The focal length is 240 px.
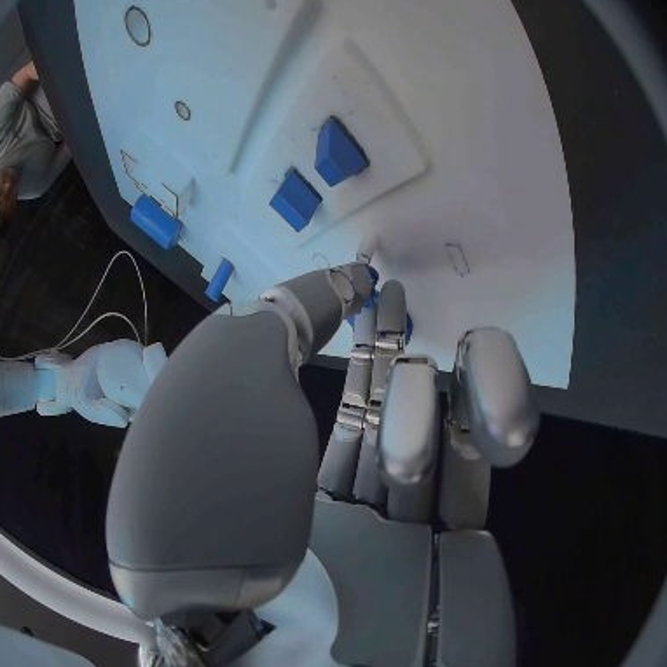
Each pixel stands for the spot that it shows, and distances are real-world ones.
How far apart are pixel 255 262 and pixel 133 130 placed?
0.511 feet

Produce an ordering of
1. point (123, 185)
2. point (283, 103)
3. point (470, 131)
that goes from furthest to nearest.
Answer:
point (123, 185)
point (283, 103)
point (470, 131)

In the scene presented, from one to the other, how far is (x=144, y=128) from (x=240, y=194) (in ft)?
0.316

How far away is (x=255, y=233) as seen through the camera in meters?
0.195

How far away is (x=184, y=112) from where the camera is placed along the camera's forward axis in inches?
4.01

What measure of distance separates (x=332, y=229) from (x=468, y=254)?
0.085m

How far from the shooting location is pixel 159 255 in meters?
0.446

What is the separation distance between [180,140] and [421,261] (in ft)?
0.569

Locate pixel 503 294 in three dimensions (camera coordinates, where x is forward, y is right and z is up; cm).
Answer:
(12.0, 10.0, 2.0)

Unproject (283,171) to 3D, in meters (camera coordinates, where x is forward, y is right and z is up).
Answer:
(0.118, -0.025, 0.072)

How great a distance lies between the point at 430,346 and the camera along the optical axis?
20.5 cm

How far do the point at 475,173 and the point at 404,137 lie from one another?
0.032 m

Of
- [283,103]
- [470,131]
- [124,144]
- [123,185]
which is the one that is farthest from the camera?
[123,185]

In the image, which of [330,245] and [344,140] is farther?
[330,245]

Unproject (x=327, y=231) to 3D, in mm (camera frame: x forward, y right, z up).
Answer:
(158, -3, 56)

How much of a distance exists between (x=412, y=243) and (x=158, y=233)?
267mm

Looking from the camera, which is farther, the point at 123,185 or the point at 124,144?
the point at 123,185

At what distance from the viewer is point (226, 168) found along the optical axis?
0.435 feet

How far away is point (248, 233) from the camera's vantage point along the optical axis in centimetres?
20.1

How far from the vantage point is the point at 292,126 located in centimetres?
9.4

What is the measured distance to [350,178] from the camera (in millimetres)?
106

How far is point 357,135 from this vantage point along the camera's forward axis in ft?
0.285
